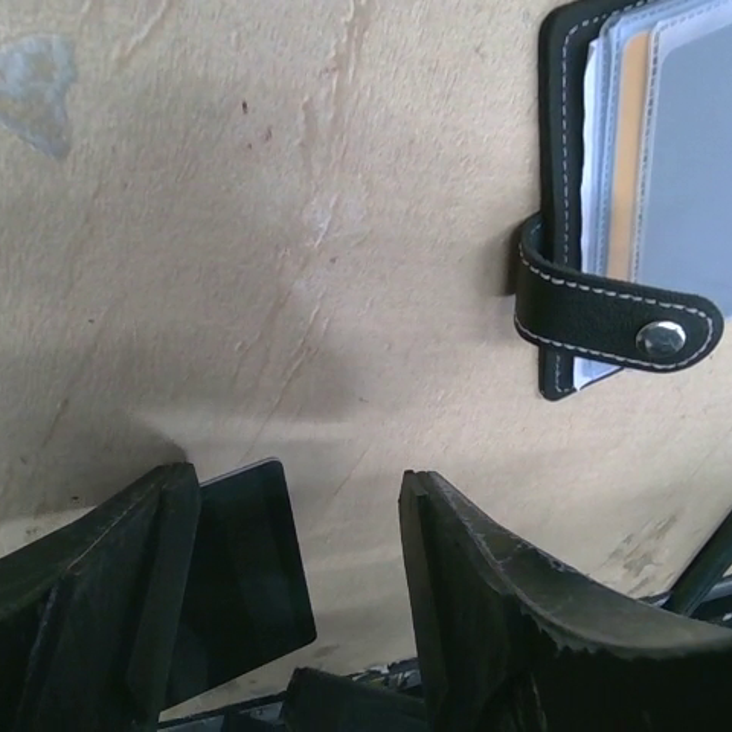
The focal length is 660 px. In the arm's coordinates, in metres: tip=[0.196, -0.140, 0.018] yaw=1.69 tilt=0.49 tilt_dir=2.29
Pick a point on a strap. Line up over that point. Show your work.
Strap: at (615, 314)
Where the gripper would land: (277, 447)
Gap right in the image ~ 0.067 m
Gap up in the image ~ 0.036 m
Image right, in the arm's axes = (cos(yaw), sin(yaw)) = (cos(1.69), sin(1.69)) = (-0.119, 0.993)
Image up, in the arm's axes = (-sin(yaw), cos(yaw)) = (-0.993, -0.119)
Move = gap right * image right + gap up * image up = 0.067 * (-0.119, 0.993) + 0.036 * (-0.993, -0.119) = (-0.044, 0.062) m
Target = tip + move = (0.196, -0.140) + (-0.044, 0.062) = (0.152, -0.078) m
Length of the move = sqrt((-0.044)**2 + 0.062**2) = 0.076 m
Lined up already (within 0.02 m)? 0.076 >= 0.02, so no
